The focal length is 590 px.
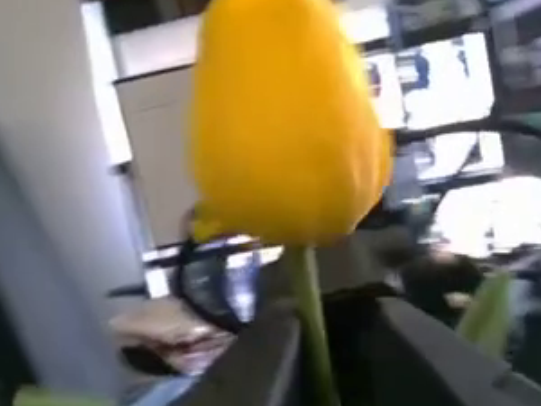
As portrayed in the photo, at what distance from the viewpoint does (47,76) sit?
328.4cm

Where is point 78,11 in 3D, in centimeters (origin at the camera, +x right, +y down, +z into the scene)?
(-104.3, -103.9, 325.1)

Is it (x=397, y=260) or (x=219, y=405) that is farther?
(x=397, y=260)

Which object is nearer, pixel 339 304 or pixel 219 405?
pixel 219 405

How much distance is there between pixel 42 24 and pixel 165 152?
0.99 metres

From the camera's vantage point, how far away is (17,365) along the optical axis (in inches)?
109.61

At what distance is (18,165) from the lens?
130.91 inches

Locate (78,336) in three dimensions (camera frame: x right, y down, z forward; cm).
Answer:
(-103.5, 72.2, 317.6)

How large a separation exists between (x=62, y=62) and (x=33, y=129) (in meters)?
0.40

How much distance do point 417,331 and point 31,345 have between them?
303.8cm

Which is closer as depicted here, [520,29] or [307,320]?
[307,320]

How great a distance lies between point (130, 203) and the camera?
10.811 ft

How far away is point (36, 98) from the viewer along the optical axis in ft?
10.81

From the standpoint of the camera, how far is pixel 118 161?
10.736ft

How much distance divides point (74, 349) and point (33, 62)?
1580 millimetres

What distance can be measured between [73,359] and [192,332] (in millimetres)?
1113

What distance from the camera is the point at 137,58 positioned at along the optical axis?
3537mm

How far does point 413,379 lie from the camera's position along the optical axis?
0.08m

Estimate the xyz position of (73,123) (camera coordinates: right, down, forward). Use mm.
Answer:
(-1088, -437, 3286)

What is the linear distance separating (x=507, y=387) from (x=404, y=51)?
3.43 meters

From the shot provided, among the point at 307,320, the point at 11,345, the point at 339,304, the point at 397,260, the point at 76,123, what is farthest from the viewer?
the point at 76,123

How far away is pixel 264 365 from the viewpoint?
75 millimetres

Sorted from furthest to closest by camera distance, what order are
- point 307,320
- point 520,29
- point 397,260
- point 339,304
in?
point 520,29
point 397,260
point 339,304
point 307,320
